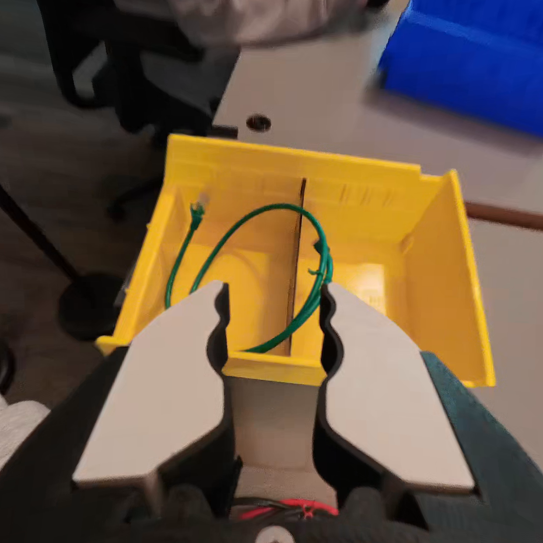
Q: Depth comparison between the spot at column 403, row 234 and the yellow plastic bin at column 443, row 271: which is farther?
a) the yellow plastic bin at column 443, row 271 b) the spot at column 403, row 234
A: b
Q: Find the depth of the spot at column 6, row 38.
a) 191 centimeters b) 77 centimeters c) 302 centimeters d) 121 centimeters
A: a
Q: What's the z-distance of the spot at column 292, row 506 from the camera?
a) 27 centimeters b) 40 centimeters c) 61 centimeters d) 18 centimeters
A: a
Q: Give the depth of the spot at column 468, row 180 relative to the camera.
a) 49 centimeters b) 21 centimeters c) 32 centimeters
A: a
